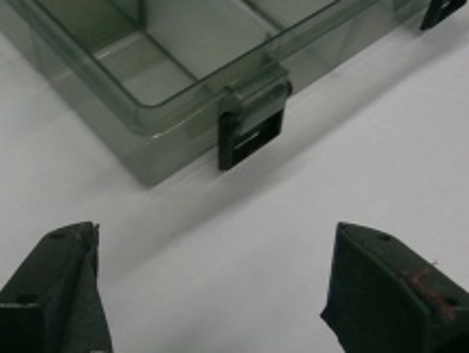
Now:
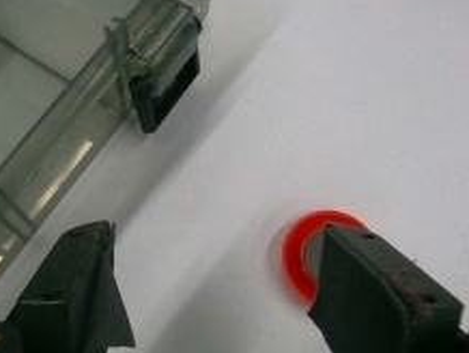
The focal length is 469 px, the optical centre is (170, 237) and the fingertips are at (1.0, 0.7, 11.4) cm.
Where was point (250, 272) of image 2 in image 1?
out of view
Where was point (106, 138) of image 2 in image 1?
[387, 31]
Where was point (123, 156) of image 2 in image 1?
[401, 43]
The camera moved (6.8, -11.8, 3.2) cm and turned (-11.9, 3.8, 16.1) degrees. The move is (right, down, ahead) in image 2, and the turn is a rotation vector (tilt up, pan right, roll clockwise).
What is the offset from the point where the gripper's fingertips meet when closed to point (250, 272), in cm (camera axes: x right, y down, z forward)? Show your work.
Match in image 1: out of view, so can't triangulate
Depth ≈ 13.9 cm
Right of the camera = (x − centre x) × depth ÷ focal length = (250 − 170) × 13.9 ÷ 469 = 2.4 cm
Down from the camera = (y − centre y) × depth ÷ focal length = (272 − 237) × 13.9 ÷ 469 = 1.0 cm
From the fingertips = (right, down, depth) − fingertips = (2.4, 1.0, 13.9) − (1.0, 0.7, 11.4) = (1.4, 0.3, 2.5) cm
Between the fingers? no
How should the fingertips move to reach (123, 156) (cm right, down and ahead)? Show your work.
Match in image 1: (401, 43)
Lens distortion: small
Without the rotation = (401, 43) rotated by (11.9, -3.8, -16.1) degrees = (308, -136)
Disparity in y = -136 − 156 = -292 px
Pixels from centre = -136 − 237 = -373 px
Depth = (focal length × move down − pixels from centre × move ahead) ÷ disparity = (469 × (-11.8) − (-373) × 3.2) ÷ (-292) = (-5534.2 − (-1193.6)) ÷ (-292) = -4340.6 ÷ (-292) = 14.9 cm
Right of the camera = (x − centre x) × depth ÷ focal length = (123 − 170) × 14.9 ÷ 469 = -1.5 cm
Down from the camera = (y − centre y) × depth ÷ focal length = (156 − 237) × 14.9 ÷ 469 = -2.6 cm
From the fingertips = (right, down, depth) − fingertips = (-1.5, -2.6, 14.9) − (1.0, 0.7, 11.4) = (-2.5, -3.3, 3.5) cm
Between the fingers? no
